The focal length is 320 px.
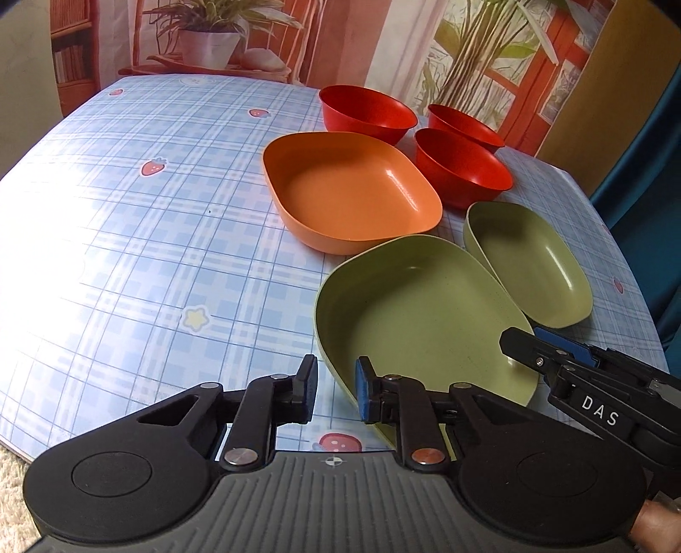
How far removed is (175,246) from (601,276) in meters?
0.525

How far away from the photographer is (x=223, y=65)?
1.567 feet

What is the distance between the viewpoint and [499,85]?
45.0 centimetres

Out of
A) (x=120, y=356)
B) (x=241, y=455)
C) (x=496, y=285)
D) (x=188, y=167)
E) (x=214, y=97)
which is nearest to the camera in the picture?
(x=241, y=455)

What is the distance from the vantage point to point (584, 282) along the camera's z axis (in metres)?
0.270

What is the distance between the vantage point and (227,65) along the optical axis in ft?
1.568

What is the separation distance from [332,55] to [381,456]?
593 mm

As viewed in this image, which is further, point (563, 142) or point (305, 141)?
point (563, 142)

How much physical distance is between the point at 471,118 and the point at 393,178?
209 mm

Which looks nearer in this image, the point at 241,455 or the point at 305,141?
the point at 241,455

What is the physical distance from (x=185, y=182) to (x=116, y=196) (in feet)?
0.215

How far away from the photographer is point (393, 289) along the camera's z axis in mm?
218

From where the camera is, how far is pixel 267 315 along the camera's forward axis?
0.198 meters

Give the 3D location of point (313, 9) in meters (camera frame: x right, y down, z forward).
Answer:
(-0.037, -0.453, 0.390)

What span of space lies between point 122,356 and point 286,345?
4.03 inches

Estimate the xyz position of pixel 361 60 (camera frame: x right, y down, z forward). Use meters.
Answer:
(0.043, -0.389, 0.468)

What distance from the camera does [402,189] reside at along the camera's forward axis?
29.2 centimetres

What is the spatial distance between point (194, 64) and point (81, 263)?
0.505 meters

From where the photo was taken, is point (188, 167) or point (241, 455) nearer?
point (241, 455)

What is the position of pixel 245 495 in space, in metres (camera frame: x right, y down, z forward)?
(-0.016, 0.038, 0.047)

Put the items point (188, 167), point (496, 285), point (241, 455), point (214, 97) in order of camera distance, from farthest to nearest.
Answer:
point (214, 97) > point (188, 167) > point (496, 285) > point (241, 455)

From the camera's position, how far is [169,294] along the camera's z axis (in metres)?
0.190

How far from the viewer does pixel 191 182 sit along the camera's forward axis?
256 millimetres
